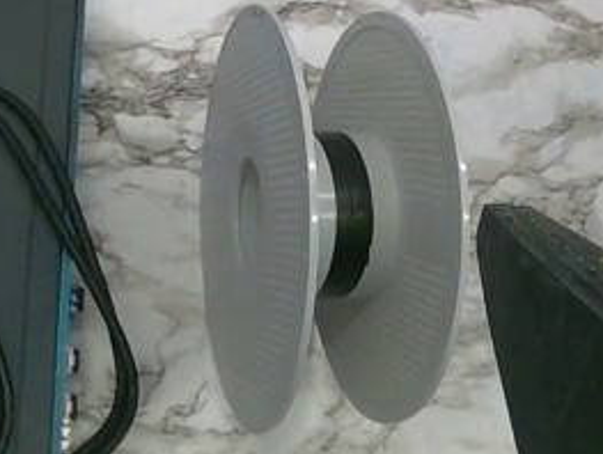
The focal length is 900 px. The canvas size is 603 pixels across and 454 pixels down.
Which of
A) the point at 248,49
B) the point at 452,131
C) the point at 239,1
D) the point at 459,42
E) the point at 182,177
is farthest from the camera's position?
the point at 459,42

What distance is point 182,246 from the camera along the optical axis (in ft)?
1.713

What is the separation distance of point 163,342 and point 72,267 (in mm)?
74

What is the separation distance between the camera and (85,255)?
458 mm

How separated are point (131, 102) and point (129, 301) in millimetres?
124

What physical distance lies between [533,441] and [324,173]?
0.281 metres

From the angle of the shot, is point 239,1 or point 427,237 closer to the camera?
point 427,237

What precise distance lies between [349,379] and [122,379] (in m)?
0.115

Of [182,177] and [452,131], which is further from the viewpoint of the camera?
[182,177]

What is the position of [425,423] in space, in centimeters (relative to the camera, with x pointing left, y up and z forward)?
(-7.0, -11.0, 53.2)

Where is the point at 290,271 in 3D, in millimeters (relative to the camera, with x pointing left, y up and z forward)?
(5, -17, 358)

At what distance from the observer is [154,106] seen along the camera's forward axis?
1.791 feet

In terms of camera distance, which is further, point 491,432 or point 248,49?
point 491,432

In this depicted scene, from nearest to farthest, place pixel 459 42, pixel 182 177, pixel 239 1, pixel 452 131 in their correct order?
1. pixel 452 131
2. pixel 182 177
3. pixel 239 1
4. pixel 459 42

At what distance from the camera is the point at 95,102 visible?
1.757 ft

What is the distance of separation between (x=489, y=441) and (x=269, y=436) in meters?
0.131

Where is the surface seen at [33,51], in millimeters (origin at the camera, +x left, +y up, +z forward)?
(150, 98, 487)

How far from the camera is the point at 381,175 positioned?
0.413 m

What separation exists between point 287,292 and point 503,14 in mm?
375

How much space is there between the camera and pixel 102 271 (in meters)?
0.460

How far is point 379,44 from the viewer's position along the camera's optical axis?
1.398ft

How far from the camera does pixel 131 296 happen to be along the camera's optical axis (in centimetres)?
50.5

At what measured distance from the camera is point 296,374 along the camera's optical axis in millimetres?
359
